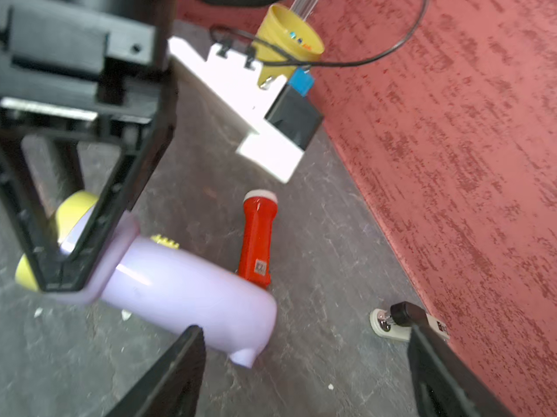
Ignoring sideways offset, the red flashlight is ahead of the fingertips along the gripper's pointing direction by 27.3 centimetres.
The side of the gripper that the red flashlight is on is the left.
